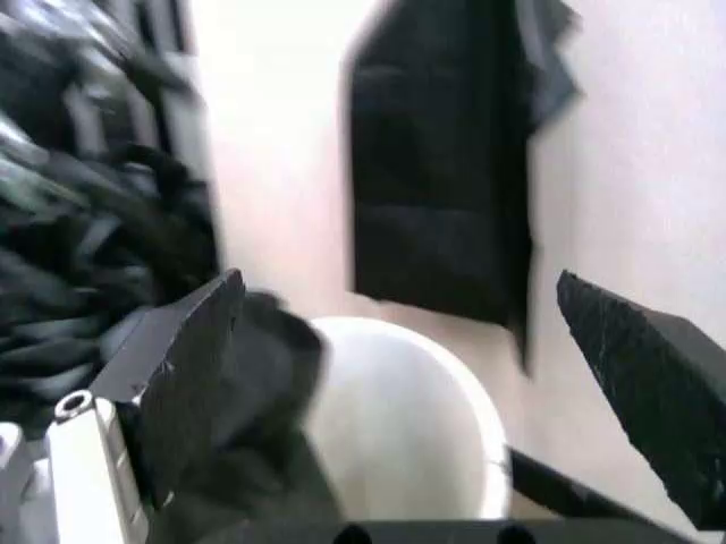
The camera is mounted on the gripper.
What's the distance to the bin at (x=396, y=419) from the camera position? 39.6cm
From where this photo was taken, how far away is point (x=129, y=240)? 79.0cm
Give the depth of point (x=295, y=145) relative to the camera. 62.5cm
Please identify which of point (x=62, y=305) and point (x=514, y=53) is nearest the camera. point (x=514, y=53)
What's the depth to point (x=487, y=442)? 26.9cm
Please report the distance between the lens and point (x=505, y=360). 52.0cm
